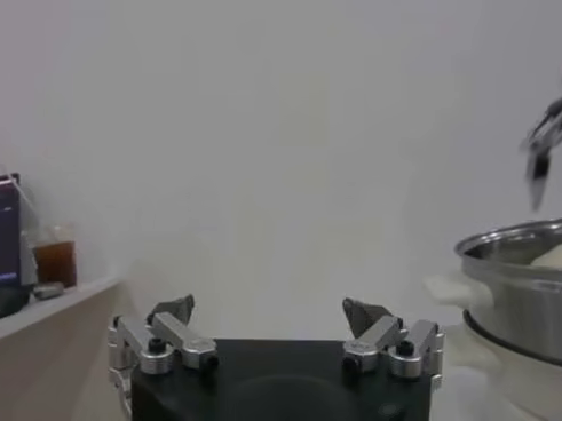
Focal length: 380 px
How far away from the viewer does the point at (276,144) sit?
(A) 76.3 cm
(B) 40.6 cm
A

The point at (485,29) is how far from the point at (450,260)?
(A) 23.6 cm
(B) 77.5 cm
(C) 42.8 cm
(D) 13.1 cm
C

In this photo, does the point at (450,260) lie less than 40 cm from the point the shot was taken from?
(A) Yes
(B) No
B

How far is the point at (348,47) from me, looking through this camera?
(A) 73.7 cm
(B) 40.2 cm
A

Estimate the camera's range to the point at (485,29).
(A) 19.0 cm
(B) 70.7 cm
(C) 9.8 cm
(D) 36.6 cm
B

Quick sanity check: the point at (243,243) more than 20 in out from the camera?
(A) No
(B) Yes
B

